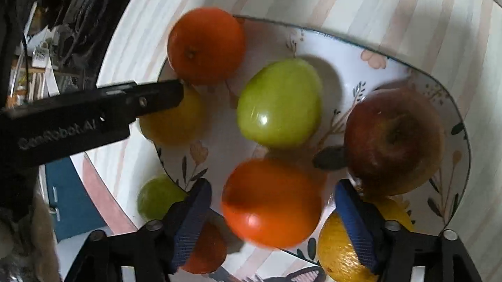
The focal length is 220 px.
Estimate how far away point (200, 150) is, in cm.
19.1
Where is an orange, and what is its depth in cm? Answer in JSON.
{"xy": [206, 45], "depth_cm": 13.3}
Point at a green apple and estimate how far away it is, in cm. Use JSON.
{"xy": [280, 103], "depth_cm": 11.8}
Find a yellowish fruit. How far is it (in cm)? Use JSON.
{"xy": [177, 125], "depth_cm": 13.9}
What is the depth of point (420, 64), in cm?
13.7
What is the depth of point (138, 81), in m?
0.235
